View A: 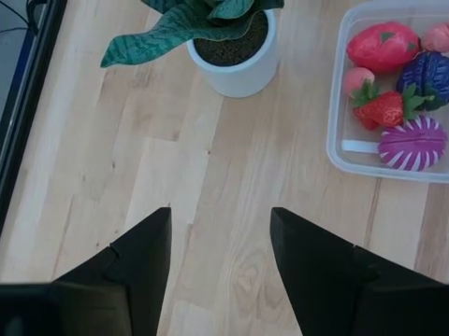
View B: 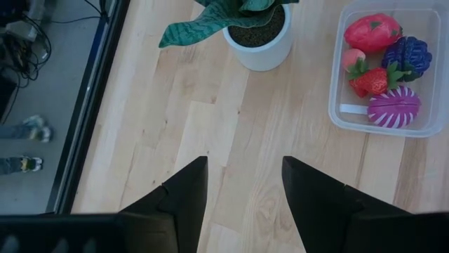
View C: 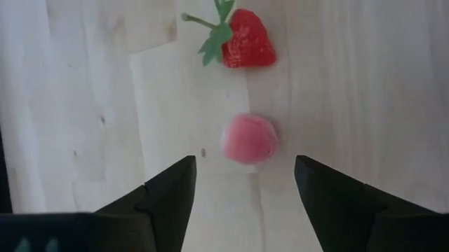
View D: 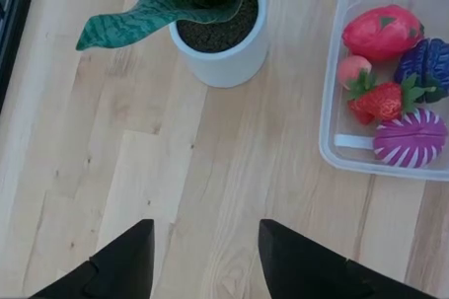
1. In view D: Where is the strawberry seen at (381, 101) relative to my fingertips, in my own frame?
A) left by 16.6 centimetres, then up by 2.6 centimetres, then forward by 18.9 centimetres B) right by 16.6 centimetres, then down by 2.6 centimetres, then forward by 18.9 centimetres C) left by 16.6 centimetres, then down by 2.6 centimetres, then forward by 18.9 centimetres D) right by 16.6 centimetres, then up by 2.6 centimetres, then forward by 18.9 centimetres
D)
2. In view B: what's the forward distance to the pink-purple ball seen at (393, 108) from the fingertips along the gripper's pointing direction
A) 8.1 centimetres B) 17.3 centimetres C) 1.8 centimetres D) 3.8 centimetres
B)
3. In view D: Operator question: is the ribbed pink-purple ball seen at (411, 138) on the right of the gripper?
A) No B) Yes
B)
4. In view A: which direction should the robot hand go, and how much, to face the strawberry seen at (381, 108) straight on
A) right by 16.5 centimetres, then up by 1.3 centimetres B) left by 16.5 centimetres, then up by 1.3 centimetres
A)
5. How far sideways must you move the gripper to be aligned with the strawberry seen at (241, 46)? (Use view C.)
left by 0.2 centimetres
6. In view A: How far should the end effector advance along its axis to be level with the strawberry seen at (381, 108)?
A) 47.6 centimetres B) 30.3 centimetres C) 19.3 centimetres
C)
